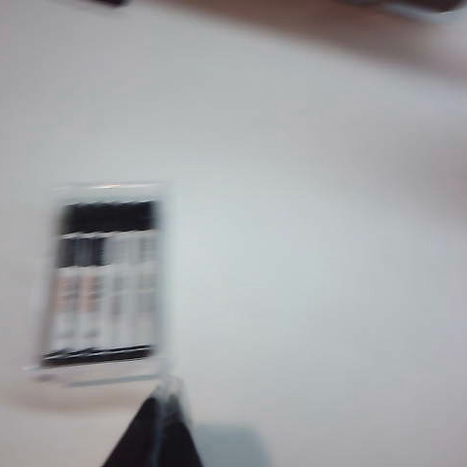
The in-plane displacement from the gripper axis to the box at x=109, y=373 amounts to 6.8 cm to the left and 19.5 cm down.
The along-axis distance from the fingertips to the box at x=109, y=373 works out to 17.6 cm.
